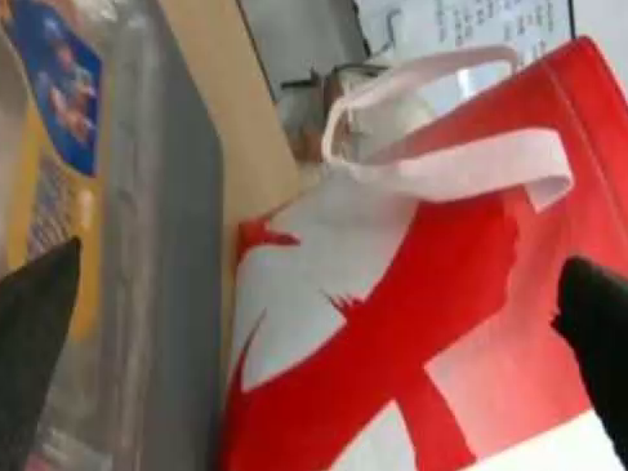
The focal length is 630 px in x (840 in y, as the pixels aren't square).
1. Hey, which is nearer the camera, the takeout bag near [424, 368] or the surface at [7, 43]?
The surface at [7, 43].
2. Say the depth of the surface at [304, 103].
110.5 inches.
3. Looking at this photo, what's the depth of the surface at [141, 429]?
12.2 inches.
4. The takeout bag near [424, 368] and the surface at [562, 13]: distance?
132.7 inches.
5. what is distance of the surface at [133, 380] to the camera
12.4 inches.
